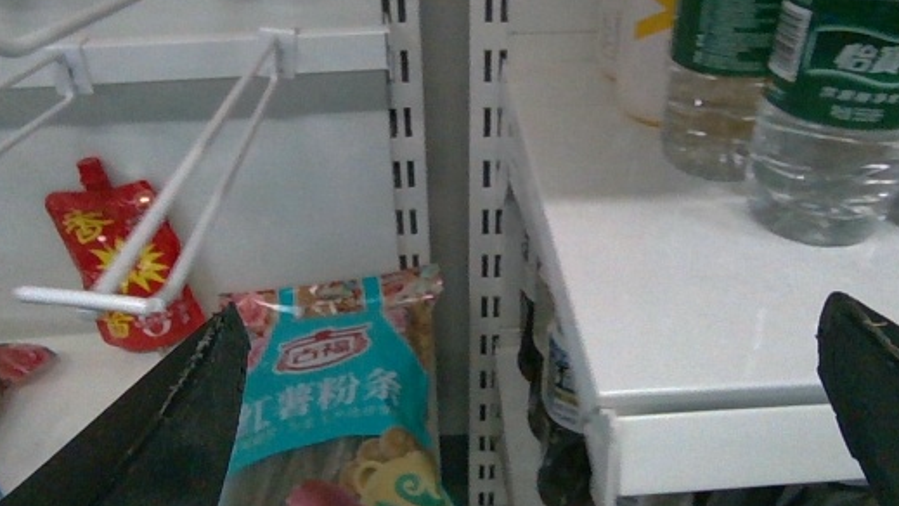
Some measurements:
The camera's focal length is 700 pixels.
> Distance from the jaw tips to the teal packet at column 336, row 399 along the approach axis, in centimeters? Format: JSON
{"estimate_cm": 27.2}
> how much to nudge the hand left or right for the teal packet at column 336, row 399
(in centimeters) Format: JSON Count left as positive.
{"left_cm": 10.2}
